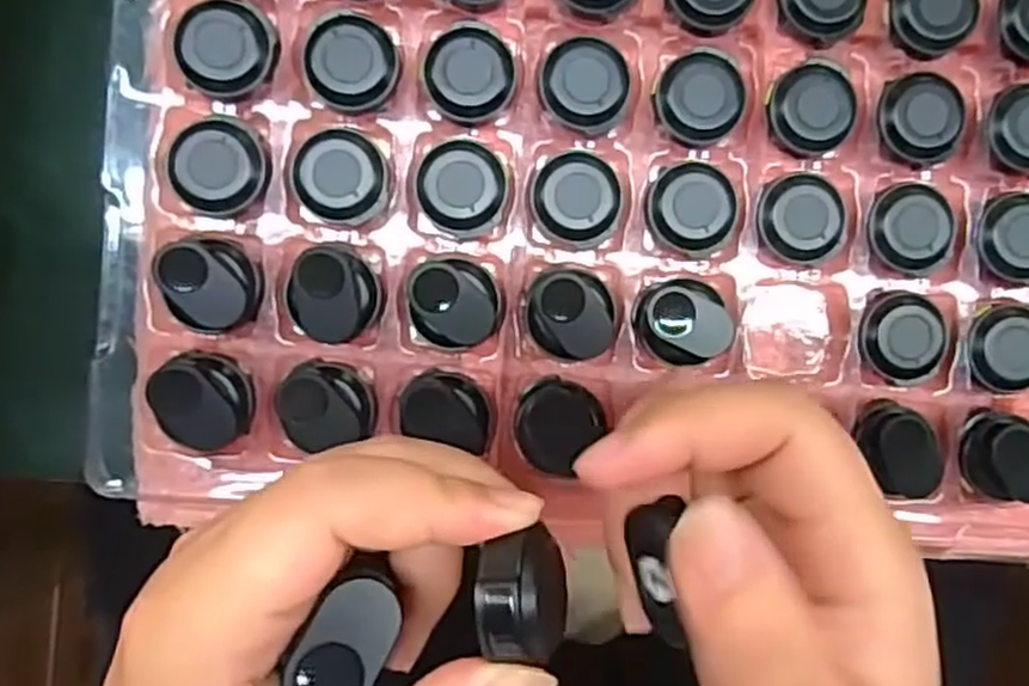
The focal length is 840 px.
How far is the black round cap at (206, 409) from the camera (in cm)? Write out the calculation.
Endpoints: (146, 402), (254, 402)
True span ≈ 3.3 cm
Apparent span = 254 - 146 = 108 px
Depth = focal length · true span / apparent span = 840 · 3.3 / 108 = 25.7 cm
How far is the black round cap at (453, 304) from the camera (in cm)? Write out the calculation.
Endpoints: (407, 304), (500, 304)
True span ≈ 2.9 cm
Apparent span = 500 - 407 = 93 px
Depth = focal length · true span / apparent span = 840 · 2.9 / 93 = 26.2 cm
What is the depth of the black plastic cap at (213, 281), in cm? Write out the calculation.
Endpoints: (157, 285), (260, 285)
True span ≈ 3.1 cm
Apparent span = 260 - 157 = 103 px
Depth = focal length · true span / apparent span = 840 · 3.1 / 103 = 25.3 cm
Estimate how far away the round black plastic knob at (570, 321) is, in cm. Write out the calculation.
Endpoints: (571, 269), (572, 361)
True span ≈ 2.9 cm
Apparent span = √((572 - 571)² + (361 - 269)²) = 92 px
Depth = focal length · true span / apparent span = 840 · 2.9 / 92 = 26.5 cm
